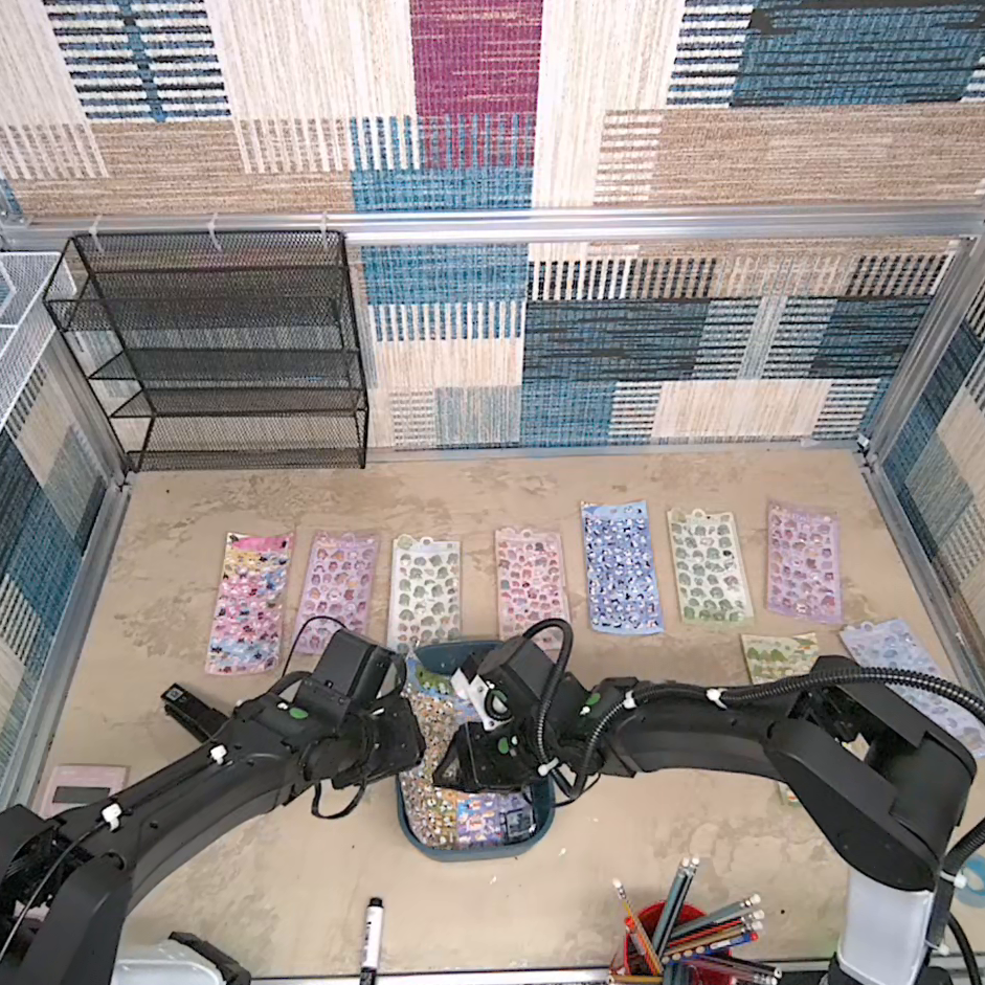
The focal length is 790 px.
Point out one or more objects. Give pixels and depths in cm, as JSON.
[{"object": "black wire shelf rack", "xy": [195, 350], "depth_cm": 112.1}, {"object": "red pencil cup", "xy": [672, 968], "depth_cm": 72.4}]
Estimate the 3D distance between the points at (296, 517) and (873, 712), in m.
0.833
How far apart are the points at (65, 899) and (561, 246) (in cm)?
87.9
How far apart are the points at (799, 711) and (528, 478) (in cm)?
70.5
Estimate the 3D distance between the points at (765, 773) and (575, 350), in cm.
75.5
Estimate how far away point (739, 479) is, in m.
1.202
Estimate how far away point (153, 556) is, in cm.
112.2
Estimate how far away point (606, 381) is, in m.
1.182
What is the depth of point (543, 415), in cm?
122.8
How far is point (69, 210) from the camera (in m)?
0.951
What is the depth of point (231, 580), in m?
1.082
